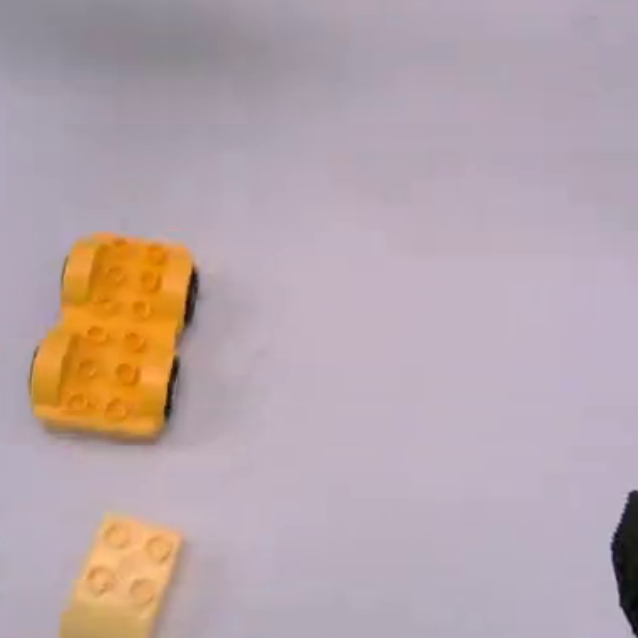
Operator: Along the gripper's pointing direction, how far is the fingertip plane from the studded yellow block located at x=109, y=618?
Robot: 0.09 m.
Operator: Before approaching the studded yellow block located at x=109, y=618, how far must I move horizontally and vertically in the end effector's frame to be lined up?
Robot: Left: 0.07 m; down: 0.14 m.
